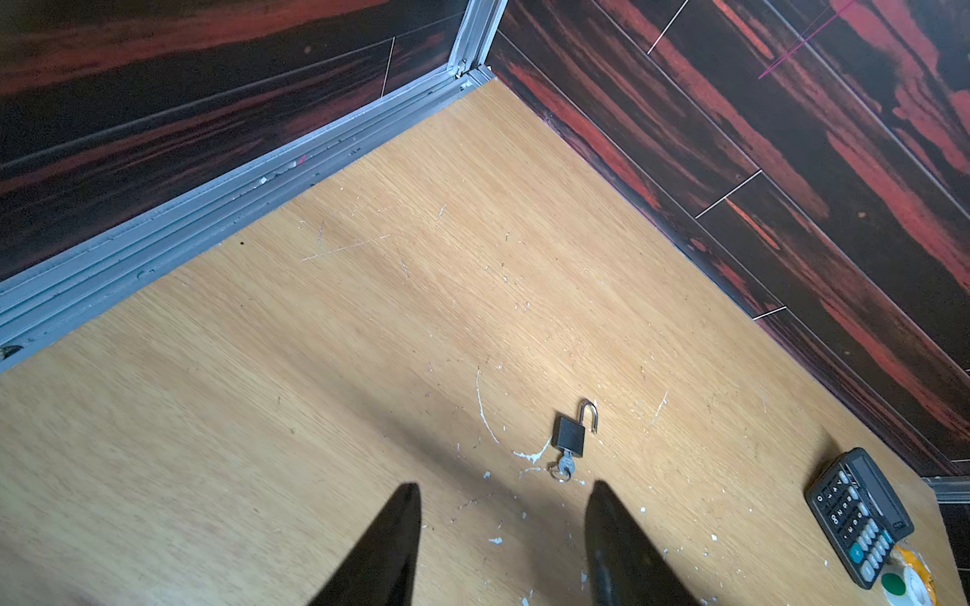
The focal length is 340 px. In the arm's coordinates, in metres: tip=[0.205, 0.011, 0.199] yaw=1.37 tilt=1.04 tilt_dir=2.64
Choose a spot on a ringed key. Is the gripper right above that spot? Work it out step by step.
Ringed key: pixel (562, 467)
Spot straight below the gripper: (374, 509)
Offset right in the image ~ 0.166 m
Offset up in the image ~ 0.032 m
Image right, in the arm's axes = (cos(yaw), sin(yaw)) = (cos(1.37), sin(1.37)) = (0.199, 0.980)
Image up, in the arm's axes = (-sin(yaw), cos(yaw)) = (-0.980, 0.199)
Move = offset right * image right + offset up * image up = 0.166 * (0.199, 0.980) + 0.032 * (-0.980, 0.199) = (0.002, 0.169) m
Target = tip + move = (0.205, 0.011) + (0.002, 0.169) = (0.207, 0.180) m
Length of the move = sqrt(0.002**2 + 0.169**2) = 0.169 m
Lined up (within 0.02 m)? 0.169 >= 0.02, so no
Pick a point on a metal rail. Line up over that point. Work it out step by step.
Metal rail: pixel (157, 231)
Spot straight below the gripper: (374, 509)
Offset right in the image ~ -0.201 m
Offset up in the image ~ 0.191 m
Image right, in the arm's axes = (cos(yaw), sin(yaw)) = (cos(1.37), sin(1.37)) = (0.199, 0.980)
Image up, in the arm's axes = (-sin(yaw), cos(yaw)) = (-0.980, 0.199)
Move = offset right * image right + offset up * image up = -0.201 * (0.199, 0.980) + 0.191 * (-0.980, 0.199) = (-0.227, -0.159) m
Target = tip + move = (0.205, 0.011) + (-0.227, -0.159) = (-0.022, -0.148) m
Length of the move = sqrt((-0.227)**2 + (-0.159)**2) = 0.277 m
Lined up to begin with (within 0.02 m)? 0.277 >= 0.02, so no
